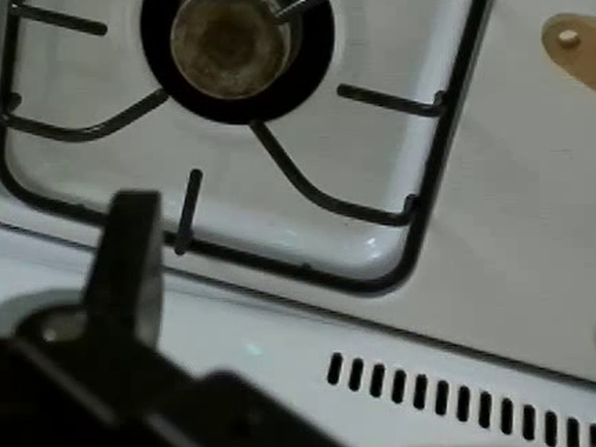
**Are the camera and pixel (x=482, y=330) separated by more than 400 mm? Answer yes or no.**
Yes.

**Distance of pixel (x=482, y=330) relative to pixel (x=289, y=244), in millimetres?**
roughly 108 mm

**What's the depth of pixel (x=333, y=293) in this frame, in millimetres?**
It's about 534 mm away.

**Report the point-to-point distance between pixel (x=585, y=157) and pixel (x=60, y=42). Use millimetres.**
It's about 266 mm.

